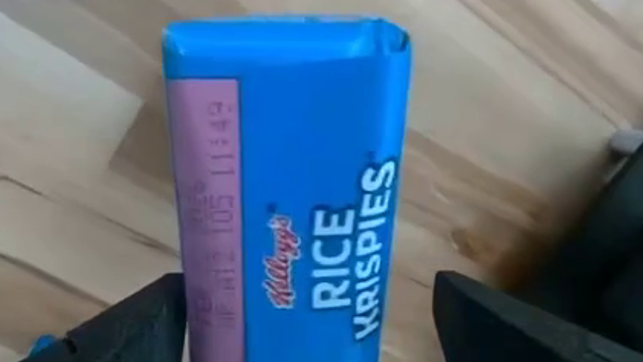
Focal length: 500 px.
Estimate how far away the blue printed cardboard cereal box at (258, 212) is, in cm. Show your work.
True size ≈ 3.8 cm
Edges: (177, 212), (394, 212)
Apparent size = 394 - 177 = 217 px
Depth = focal length · true size / apparent size = 500 · 3.8 / 217 = 8.8 cm
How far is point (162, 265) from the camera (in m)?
0.222
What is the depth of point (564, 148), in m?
0.220
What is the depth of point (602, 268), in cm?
21.3
